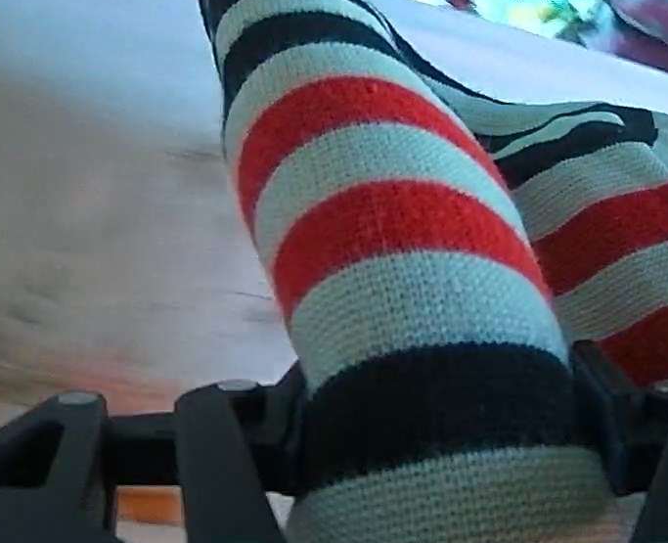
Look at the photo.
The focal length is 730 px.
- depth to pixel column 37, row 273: 29.0 centimeters
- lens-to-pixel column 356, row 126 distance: 12.6 centimeters
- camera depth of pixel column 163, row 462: 10.0 centimeters
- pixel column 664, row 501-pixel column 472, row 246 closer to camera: Pixel column 664, row 501
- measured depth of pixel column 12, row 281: 28.3 centimeters
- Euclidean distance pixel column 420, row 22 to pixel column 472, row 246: 44.9 centimeters
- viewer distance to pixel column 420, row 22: 52.4 centimeters
